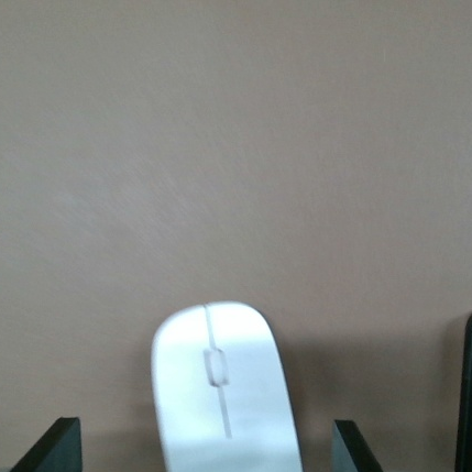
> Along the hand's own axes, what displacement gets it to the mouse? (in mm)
right 8 millimetres / down 16 millimetres / forward 22 millimetres
